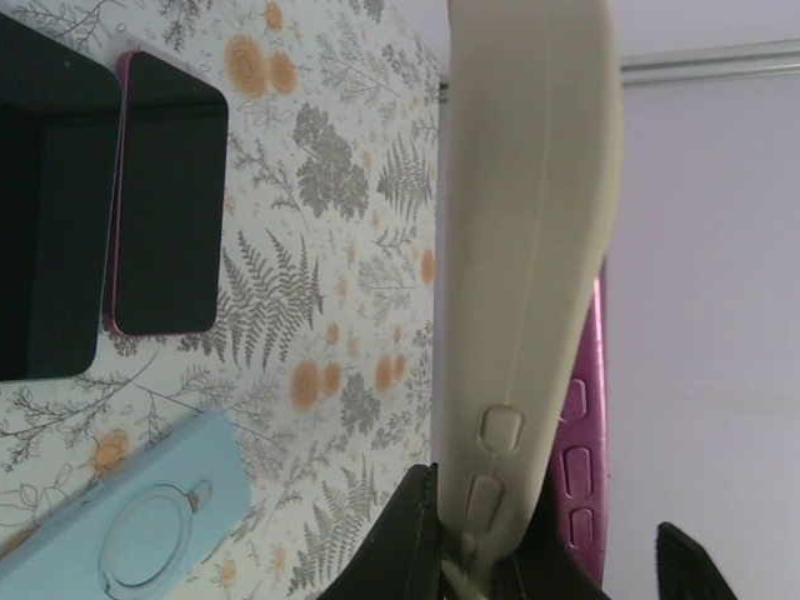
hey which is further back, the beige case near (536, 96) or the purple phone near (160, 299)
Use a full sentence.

As for the beige case near (536, 96) and the purple phone near (160, 299), the farther away is the purple phone.

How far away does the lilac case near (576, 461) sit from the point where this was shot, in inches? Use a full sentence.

Along the camera's viewing axis, the lilac case near (576, 461) is 3.0 in out.

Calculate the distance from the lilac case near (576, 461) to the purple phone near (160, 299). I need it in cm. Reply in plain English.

Straight-line distance, the lilac case near (576, 461) to the purple phone near (160, 299): 27.9 cm.

